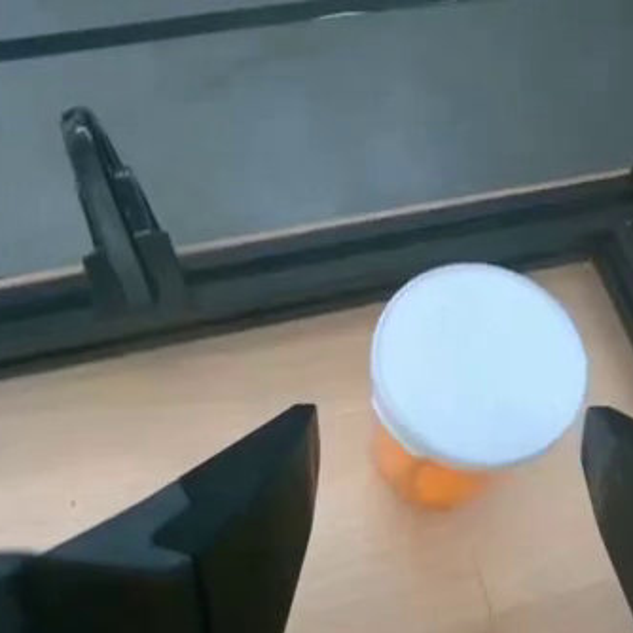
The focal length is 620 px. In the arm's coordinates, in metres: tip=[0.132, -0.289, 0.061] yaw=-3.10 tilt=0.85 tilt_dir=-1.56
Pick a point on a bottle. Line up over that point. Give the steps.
Bottle: pixel (476, 370)
Going straight down, the gripper lands at: (445, 466)
Gap right in the image ≈ 0.008 m
Gap up in the image ≈ 0.020 m
Image right, in the arm's axes = (cos(yaw), sin(yaw)) = (cos(-3.10), sin(-3.10)) = (-0.999, -0.042)
Image up, in the arm's axes = (-sin(yaw), cos(yaw)) = (0.042, -0.999)
Move = gap right * image right + gap up * image up = 0.008 * (-0.999, -0.042) + 0.020 * (0.042, -0.999) = (-0.007, -0.020) m
Target = tip + move = (0.132, -0.289) + (-0.007, -0.020) = (0.125, -0.309) m
Distance to move = sqrt((-0.007)^2 + (-0.020)^2) = 0.021 m
Lined up before the move (within 0.02 m)? 0.021 >= 0.02, so no
